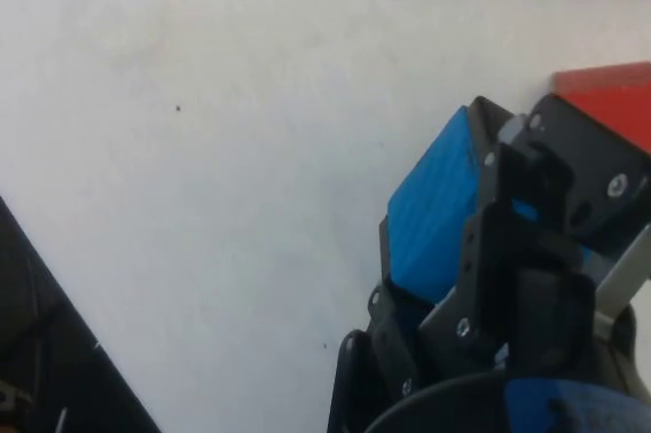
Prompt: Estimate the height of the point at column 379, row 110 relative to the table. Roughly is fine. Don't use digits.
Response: zero centimetres

